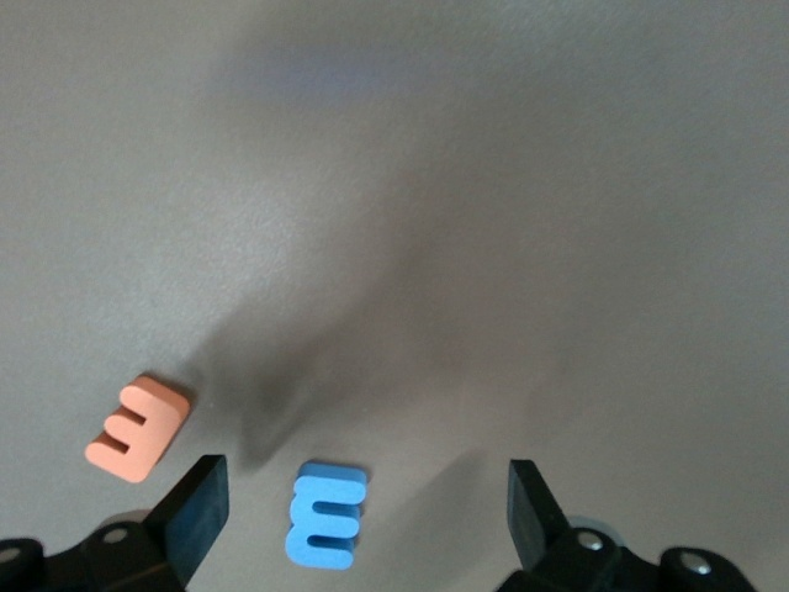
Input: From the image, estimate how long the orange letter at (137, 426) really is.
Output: ~3.4 centimetres
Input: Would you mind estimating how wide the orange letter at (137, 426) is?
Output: ~2.0 centimetres
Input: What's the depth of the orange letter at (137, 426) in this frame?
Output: ~15.0 centimetres
